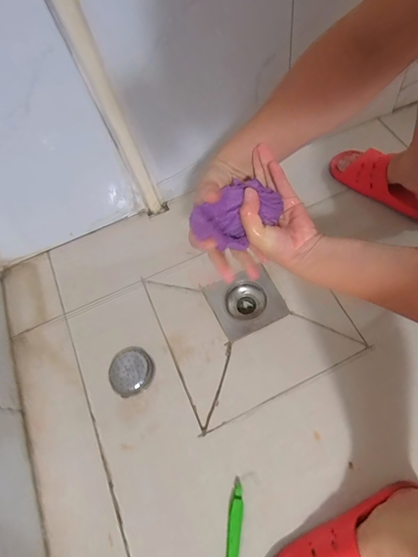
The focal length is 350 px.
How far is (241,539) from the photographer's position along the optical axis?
0.478m

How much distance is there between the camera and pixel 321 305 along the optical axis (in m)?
0.618

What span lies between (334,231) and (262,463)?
45.2 cm

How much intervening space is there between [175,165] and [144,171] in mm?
62

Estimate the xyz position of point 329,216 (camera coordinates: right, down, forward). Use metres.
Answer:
(0.254, -0.130, 0.706)

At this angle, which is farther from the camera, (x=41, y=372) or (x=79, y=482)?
(x=41, y=372)

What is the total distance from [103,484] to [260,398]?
260 millimetres

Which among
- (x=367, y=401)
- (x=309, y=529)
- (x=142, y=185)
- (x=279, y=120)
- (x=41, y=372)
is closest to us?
(x=279, y=120)

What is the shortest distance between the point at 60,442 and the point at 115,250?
356mm

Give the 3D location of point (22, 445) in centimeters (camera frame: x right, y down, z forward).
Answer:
(-28.1, 25.5, 58.0)

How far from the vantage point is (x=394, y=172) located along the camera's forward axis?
64.3 cm

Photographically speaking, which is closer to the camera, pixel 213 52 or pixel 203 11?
pixel 203 11

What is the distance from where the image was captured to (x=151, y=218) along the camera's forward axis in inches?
30.23

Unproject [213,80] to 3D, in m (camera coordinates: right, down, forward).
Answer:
(0.011, -0.340, 0.596)

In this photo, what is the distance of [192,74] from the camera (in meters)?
0.579

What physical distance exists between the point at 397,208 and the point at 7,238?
0.754m

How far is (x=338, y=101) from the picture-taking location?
375mm

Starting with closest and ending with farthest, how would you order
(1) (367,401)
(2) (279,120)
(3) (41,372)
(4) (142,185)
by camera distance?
(2) (279,120) → (1) (367,401) → (3) (41,372) → (4) (142,185)

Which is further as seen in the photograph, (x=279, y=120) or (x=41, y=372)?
(x=41, y=372)

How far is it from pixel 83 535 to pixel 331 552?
0.334 metres

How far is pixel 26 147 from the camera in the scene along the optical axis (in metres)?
0.583

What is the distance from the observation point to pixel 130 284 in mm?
703

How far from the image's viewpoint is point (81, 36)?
1.551ft
